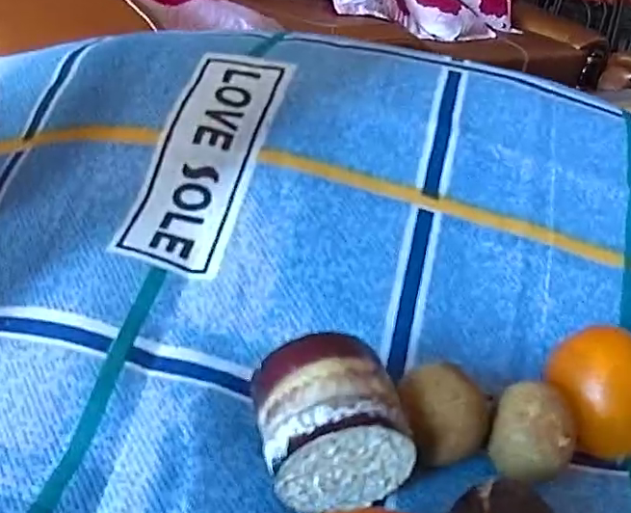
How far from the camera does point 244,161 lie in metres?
0.204

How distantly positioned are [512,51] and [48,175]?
8.257ft

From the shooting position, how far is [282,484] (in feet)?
0.396

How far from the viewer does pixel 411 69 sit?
0.234 meters

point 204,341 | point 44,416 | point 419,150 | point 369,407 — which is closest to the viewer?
point 369,407

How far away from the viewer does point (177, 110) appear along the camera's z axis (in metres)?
0.212

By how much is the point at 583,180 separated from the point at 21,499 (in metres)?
0.214

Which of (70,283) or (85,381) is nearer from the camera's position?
(85,381)

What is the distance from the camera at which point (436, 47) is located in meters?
2.022

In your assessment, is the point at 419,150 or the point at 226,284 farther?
the point at 419,150

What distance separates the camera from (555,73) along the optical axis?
8.713 feet

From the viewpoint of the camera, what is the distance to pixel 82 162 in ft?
0.670

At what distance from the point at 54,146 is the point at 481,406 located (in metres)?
0.178

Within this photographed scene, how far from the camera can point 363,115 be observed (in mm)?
217

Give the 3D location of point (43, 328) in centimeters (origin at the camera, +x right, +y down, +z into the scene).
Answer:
(-8.1, 1.7, 16.2)

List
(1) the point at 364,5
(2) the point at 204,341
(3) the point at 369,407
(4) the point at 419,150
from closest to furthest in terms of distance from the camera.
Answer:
(3) the point at 369,407 < (2) the point at 204,341 < (4) the point at 419,150 < (1) the point at 364,5

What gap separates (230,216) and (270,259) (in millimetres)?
22

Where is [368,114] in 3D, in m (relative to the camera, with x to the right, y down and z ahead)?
(0.019, -0.054, 0.217)

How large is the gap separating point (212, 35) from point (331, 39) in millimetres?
51

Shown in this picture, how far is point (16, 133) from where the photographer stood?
0.712 ft

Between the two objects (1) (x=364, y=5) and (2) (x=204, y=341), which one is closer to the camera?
(2) (x=204, y=341)

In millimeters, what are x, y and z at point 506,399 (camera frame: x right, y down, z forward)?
(50, 36, 144)

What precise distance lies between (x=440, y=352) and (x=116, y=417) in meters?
0.098
